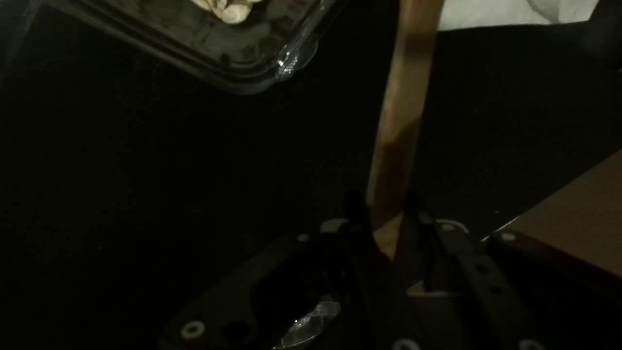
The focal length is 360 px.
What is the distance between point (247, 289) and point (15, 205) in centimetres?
31.5

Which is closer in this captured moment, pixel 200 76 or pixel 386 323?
pixel 386 323

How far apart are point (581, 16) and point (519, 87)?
0.238 ft

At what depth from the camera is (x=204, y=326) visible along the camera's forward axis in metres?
0.082

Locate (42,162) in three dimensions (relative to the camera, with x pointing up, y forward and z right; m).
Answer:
(0.011, 0.282, -0.214)

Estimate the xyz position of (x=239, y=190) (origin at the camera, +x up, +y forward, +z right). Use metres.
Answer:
(-0.014, 0.356, -0.073)

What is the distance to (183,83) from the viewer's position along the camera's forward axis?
0.266m

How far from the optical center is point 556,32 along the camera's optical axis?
0.317m

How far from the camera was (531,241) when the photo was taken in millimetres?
118

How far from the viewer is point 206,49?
19.8cm

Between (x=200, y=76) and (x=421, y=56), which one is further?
(x=200, y=76)

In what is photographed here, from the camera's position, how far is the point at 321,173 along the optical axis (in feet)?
1.212

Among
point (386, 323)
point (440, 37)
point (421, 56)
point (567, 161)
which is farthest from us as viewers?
point (567, 161)

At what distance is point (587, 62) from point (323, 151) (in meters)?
0.274

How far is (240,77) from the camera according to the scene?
0.203m

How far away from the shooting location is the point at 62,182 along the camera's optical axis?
0.299 m

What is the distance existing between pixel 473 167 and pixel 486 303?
0.374 m

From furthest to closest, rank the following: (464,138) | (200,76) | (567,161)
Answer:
1. (567,161)
2. (464,138)
3. (200,76)

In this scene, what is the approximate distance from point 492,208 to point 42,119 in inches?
20.33

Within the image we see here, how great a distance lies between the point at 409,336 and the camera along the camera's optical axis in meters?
0.071

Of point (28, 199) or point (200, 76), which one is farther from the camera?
point (28, 199)

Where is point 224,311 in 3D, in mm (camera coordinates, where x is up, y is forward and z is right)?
(-33, 87, -22)

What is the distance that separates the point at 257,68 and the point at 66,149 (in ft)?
0.592
